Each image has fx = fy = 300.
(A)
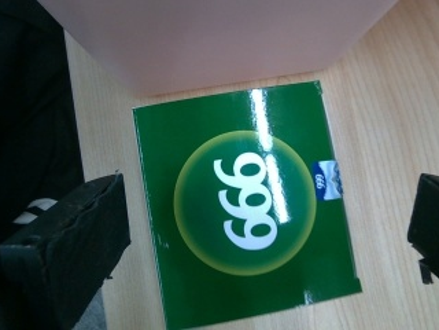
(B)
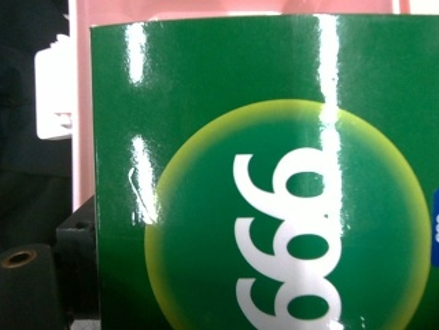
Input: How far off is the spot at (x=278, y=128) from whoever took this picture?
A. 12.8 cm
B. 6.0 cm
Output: B
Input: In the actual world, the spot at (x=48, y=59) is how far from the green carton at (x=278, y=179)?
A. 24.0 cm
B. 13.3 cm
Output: B
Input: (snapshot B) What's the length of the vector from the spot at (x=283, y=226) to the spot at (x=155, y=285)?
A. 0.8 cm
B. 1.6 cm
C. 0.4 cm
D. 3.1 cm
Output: D
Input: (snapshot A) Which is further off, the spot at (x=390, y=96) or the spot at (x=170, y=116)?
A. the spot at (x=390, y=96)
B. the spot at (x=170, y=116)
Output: A
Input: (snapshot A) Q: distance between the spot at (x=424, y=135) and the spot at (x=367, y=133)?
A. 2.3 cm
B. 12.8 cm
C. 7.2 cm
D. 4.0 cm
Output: D
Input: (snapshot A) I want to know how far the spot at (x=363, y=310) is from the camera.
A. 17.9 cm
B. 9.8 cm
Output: A
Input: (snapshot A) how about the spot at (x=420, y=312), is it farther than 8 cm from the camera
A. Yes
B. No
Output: A
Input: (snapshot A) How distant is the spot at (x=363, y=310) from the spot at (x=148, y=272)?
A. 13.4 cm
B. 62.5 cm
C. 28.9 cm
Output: A
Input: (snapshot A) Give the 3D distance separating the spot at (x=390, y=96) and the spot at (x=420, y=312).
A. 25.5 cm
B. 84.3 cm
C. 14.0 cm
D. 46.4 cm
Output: C
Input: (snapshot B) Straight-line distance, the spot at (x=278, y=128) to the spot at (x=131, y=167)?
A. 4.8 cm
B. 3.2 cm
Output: B
